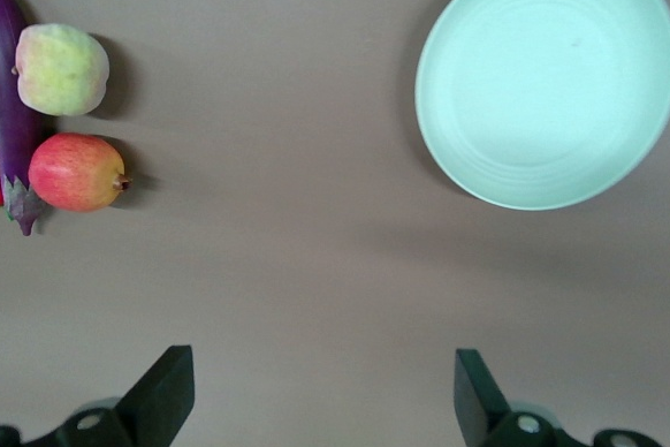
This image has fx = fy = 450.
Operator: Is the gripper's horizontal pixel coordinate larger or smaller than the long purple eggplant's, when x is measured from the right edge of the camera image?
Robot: smaller
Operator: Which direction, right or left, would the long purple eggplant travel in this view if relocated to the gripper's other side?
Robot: right
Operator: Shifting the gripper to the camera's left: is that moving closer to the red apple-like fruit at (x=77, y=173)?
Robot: yes
